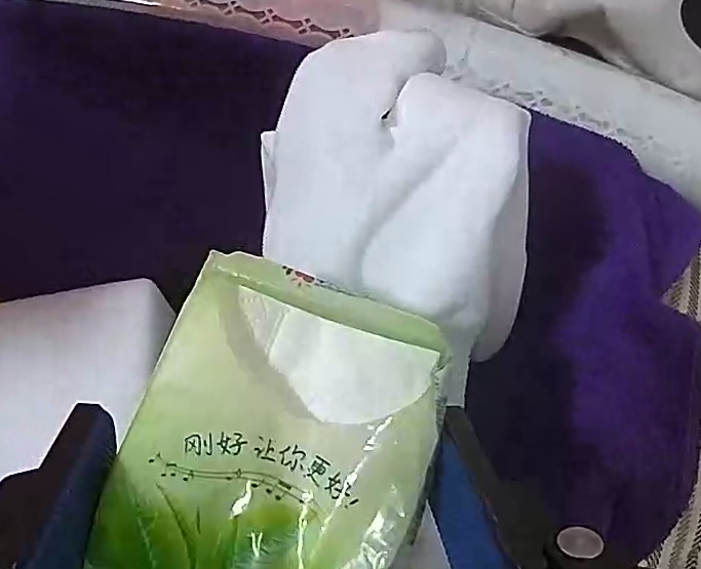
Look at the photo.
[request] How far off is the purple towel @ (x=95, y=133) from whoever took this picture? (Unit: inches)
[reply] Its depth is about 8 in.
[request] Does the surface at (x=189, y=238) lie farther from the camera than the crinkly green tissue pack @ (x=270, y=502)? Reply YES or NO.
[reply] YES
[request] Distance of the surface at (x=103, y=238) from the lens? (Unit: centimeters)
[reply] 19 cm from the camera.
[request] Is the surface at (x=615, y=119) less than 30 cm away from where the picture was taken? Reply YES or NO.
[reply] YES
